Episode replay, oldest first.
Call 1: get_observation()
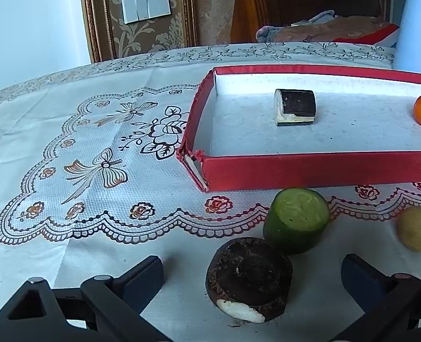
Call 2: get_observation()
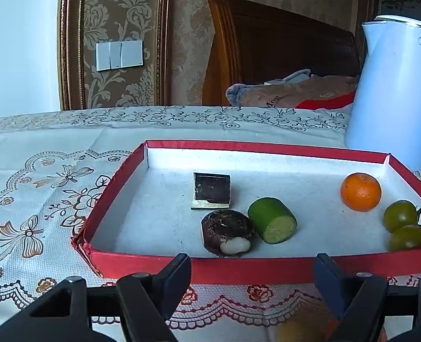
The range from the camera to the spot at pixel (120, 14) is 34.1 in.
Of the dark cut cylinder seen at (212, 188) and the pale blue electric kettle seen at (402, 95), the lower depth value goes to the dark cut cylinder.
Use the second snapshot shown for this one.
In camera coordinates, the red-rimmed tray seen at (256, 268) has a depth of 7.5 in.
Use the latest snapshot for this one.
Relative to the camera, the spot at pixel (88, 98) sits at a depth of 35.3 in.
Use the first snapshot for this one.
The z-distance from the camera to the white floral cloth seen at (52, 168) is 10.4 in.
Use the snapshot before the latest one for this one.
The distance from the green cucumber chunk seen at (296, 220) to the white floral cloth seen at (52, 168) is 9.0 in.
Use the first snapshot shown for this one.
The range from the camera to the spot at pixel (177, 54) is 22.6 in.
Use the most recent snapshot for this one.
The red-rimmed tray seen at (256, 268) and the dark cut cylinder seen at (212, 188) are 3.9 in apart.
